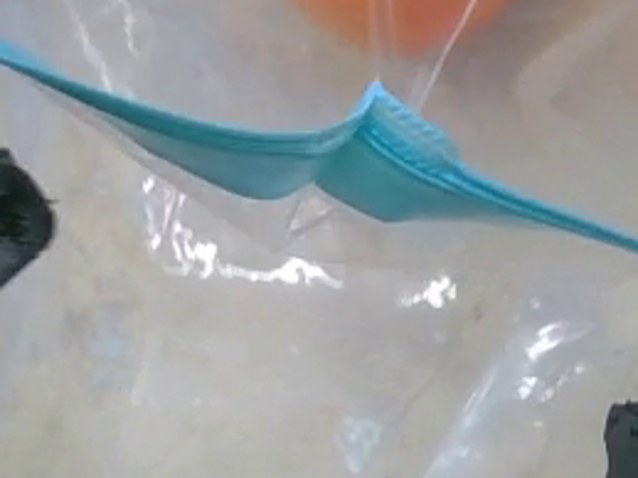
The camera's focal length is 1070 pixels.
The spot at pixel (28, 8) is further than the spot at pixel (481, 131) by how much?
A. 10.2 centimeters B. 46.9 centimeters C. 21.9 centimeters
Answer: A. 10.2 centimeters
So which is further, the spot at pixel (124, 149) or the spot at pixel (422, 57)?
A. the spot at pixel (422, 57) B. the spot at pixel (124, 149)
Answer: B. the spot at pixel (124, 149)
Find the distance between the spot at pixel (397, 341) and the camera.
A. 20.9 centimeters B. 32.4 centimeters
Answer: B. 32.4 centimeters
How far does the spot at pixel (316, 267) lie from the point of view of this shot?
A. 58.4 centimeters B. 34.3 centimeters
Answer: B. 34.3 centimeters
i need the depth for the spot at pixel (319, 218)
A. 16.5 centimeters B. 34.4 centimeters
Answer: B. 34.4 centimeters
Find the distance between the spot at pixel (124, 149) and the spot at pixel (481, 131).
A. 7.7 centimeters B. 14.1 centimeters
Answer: B. 14.1 centimeters
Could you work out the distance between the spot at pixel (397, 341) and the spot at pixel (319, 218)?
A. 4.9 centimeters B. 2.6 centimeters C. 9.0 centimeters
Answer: A. 4.9 centimeters
